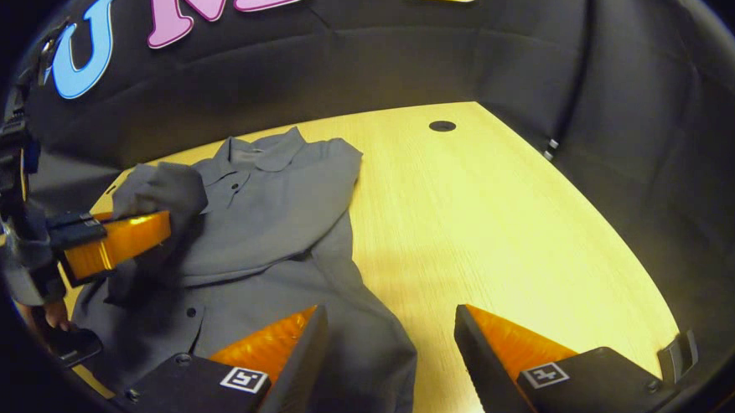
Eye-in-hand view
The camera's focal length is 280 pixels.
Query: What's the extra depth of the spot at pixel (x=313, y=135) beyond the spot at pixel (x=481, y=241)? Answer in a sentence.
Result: With the spot at pixel (x=481, y=241) set to zero depth, the spot at pixel (x=313, y=135) sits at 27.4 centimetres.
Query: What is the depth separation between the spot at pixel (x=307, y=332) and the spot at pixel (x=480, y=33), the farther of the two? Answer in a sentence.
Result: The spot at pixel (x=480, y=33) is farther from the camera than the spot at pixel (x=307, y=332) by 34.8 centimetres.
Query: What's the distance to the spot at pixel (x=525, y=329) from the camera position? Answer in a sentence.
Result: The distance from the camera to the spot at pixel (x=525, y=329) is 9.8 centimetres.
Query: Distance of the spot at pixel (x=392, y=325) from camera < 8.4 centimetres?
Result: No
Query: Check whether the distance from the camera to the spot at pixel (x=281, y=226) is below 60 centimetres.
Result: Yes
